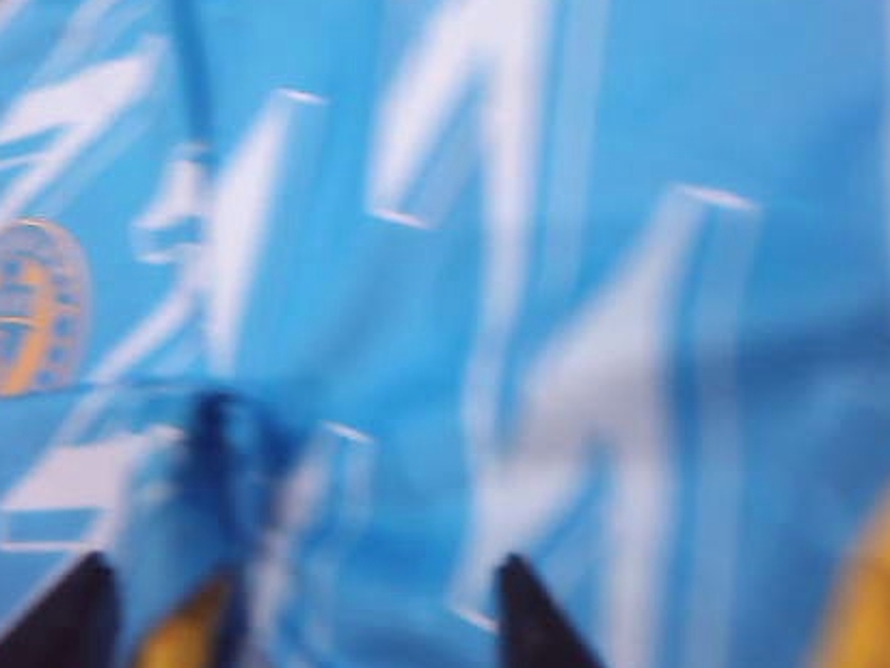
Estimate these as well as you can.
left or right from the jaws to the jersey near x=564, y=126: right
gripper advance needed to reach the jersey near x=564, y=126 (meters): 0.14
